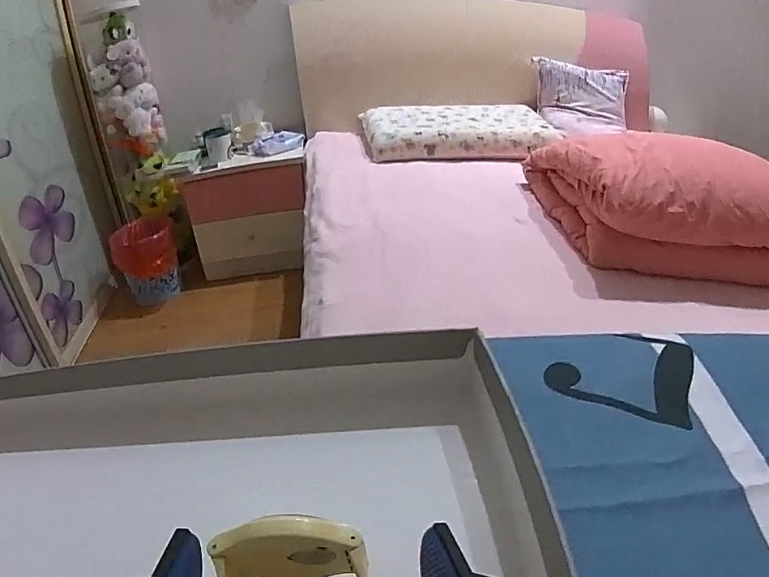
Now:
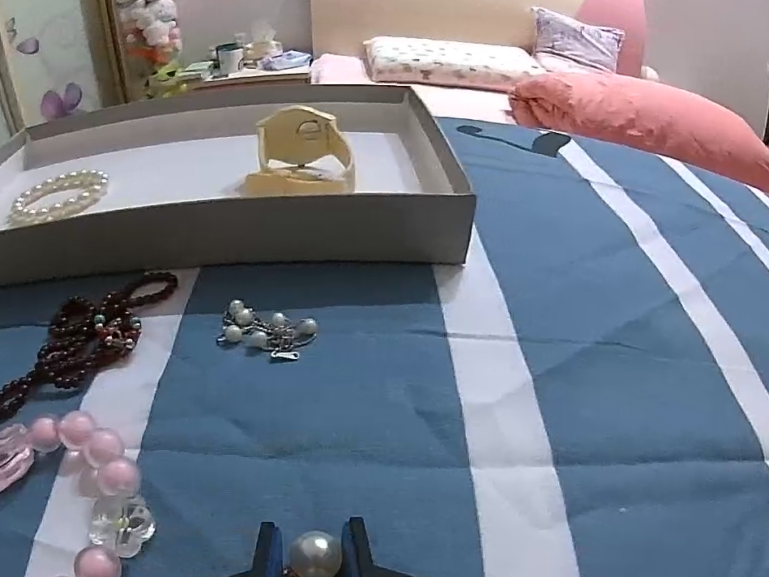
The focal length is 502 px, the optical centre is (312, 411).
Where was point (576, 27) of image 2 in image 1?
[580, 75]
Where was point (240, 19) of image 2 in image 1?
[225, 99]
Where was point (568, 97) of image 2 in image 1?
[600, 175]
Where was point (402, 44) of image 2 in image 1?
[400, 116]
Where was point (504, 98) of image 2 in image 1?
[518, 168]
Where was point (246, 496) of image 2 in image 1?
out of view
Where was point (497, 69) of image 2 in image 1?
[505, 134]
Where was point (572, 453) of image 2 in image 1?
out of view
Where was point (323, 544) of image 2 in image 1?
out of view
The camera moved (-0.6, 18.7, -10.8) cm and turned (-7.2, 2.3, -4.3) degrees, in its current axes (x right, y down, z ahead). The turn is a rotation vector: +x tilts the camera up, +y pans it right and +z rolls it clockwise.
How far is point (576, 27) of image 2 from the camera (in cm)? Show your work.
Match in image 1: (580, 75)
Lens distortion: too large to triangulate
Depth by eye: about 138.3 cm
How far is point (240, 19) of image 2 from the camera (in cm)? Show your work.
Match in image 1: (225, 99)
Lens distortion: too large to triangulate
Depth by eye: about 163.5 cm
